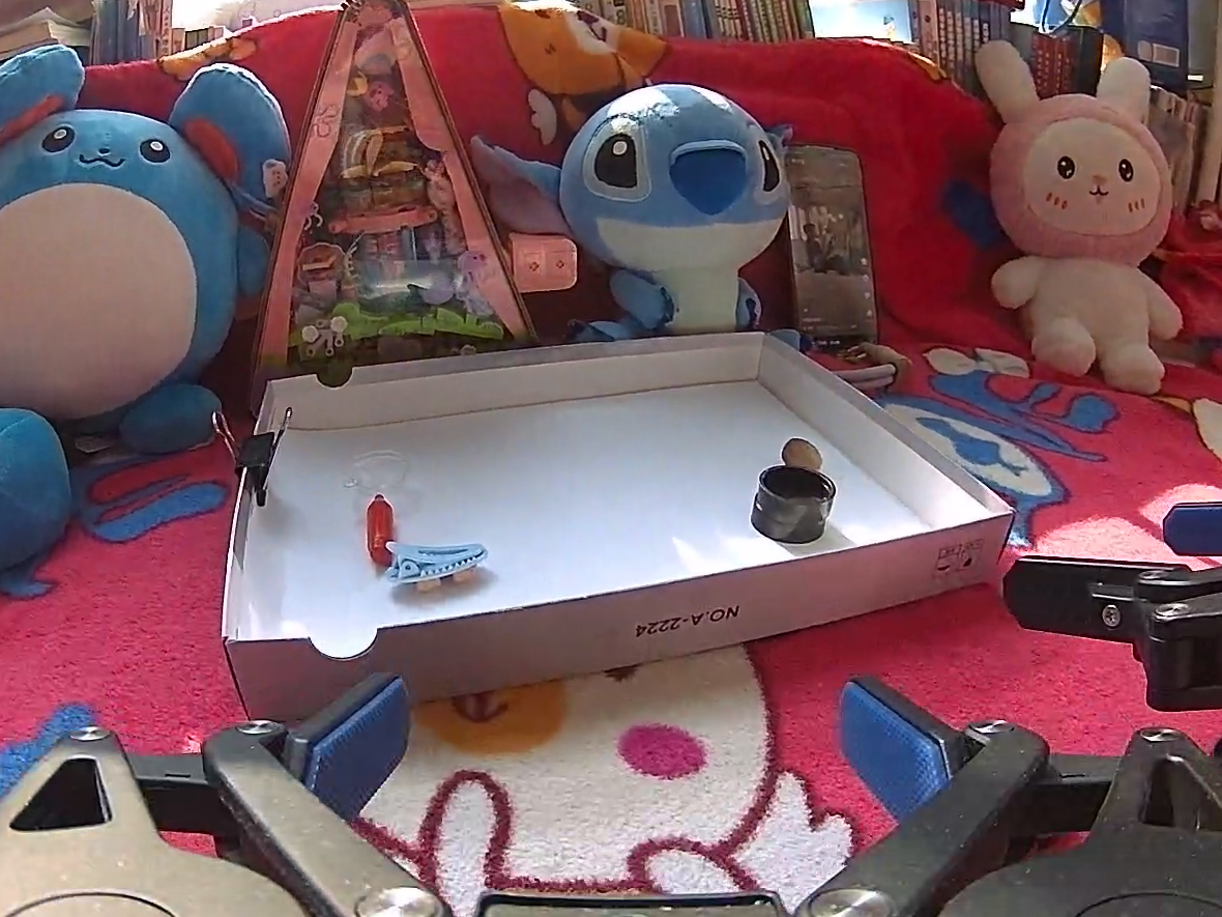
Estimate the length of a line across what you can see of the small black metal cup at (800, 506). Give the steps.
Physical size ≈ 3.2 cm
Edges: (755, 497), (829, 513)
Size in the image = sqrt((829 - 755)^2 + (513 - 497)^2) = 76 px
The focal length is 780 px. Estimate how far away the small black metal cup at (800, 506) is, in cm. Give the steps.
Distance from the camera = focal length * physical size / size in the image = 780 * 3.2 / 76 = 32.8 cm
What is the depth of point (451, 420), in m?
0.41
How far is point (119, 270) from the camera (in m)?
0.32
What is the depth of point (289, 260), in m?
0.38
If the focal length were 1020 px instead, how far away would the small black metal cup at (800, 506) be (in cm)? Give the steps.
Distance from the camera = focal length * physical size / size in the image = 1020 * 3.2 / 76 = 42.9 cm
